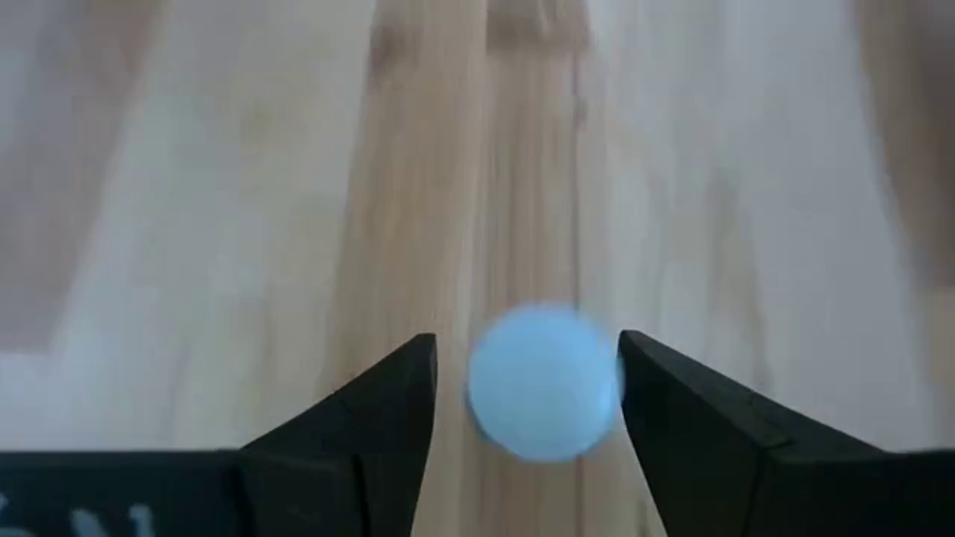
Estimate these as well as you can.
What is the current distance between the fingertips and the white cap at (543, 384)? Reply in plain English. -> Distance from the fingertips to the white cap at (543, 384): 2.8 cm.
